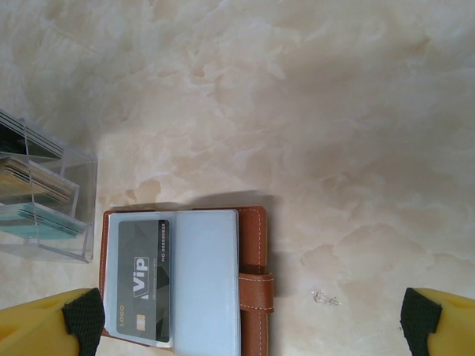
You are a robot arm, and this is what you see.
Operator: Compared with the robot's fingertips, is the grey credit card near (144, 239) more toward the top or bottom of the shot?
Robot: top
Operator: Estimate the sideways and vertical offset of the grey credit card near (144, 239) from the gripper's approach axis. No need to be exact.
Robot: left: 81 millimetres and down: 64 millimetres
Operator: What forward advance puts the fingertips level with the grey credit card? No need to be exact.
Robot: about 124 millimetres
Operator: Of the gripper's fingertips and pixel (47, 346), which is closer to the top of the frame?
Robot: the gripper's fingertips
